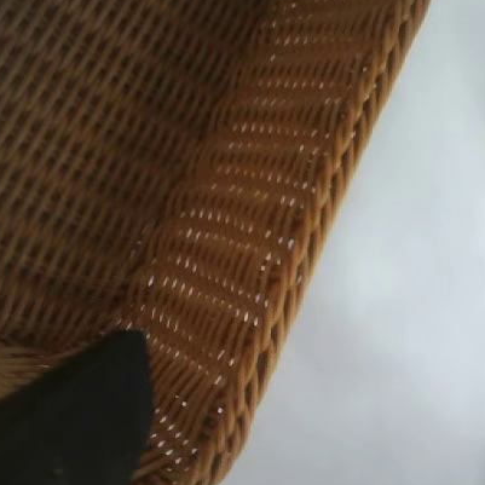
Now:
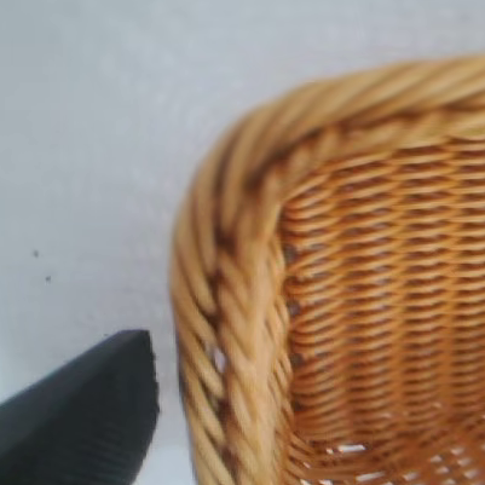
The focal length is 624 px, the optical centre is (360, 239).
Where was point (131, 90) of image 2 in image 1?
out of view
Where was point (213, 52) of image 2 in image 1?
out of view
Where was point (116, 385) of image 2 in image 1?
on the gripper
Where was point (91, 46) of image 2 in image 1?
out of view
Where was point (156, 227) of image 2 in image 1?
out of view
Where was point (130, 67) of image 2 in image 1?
out of view
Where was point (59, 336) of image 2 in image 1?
out of view
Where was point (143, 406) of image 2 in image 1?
on the gripper
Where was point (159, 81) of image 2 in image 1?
out of view
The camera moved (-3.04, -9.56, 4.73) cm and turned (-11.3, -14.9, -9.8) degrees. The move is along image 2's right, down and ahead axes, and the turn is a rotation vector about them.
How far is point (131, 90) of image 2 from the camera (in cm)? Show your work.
Match in image 1: out of view, so can't triangulate
Estimated depth: about 19.1 cm
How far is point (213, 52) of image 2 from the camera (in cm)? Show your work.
Match in image 1: out of view, so can't triangulate
Estimated depth: about 19.6 cm
